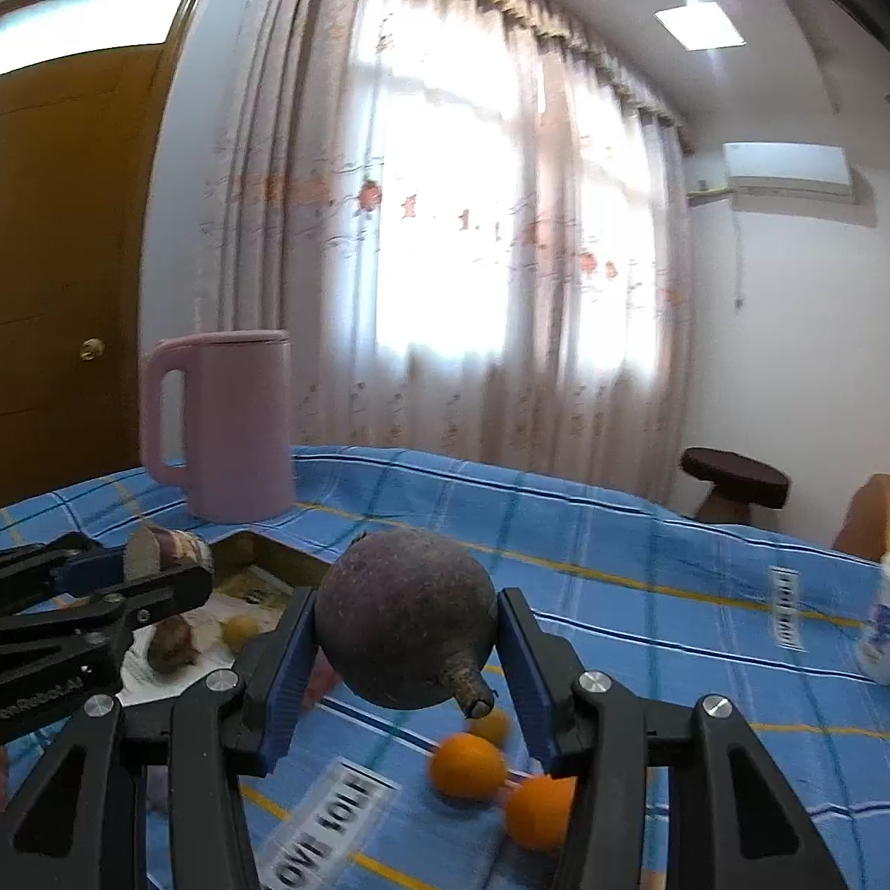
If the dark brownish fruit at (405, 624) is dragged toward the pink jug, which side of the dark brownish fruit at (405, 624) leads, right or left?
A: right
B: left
B: left
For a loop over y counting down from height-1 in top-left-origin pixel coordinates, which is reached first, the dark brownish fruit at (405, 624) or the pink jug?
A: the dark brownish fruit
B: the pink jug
A: the dark brownish fruit
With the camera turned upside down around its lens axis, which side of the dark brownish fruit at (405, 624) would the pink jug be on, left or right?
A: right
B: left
A: right
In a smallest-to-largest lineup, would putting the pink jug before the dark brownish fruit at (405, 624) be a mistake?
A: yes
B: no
A: yes
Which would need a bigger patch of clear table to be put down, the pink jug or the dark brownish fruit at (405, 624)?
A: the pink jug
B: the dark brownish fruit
A: the pink jug
